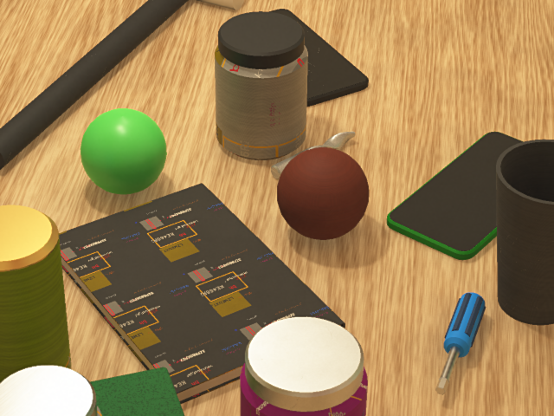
how far apart the phone at [456, 202] and the book at [185, 286]
Use cm. Roughly is fine.
23 cm
camera to the phone at [456, 202] distance pls
Use cm. Roughly is fine.
119 cm
Depth order question: does point [174, 125] come after the book at [185, 286] going away from the camera?
yes
Find the depth of the ball at [123, 151]. Use cm. Roughly is fine.
116 cm
Determine the additional camera distance of point [192, 374] over point [344, 386]. Use cm. Roughly is fine.
15 cm
I'm trying to tell which is farther from the camera, point [133, 275] or point [207, 56].
point [207, 56]
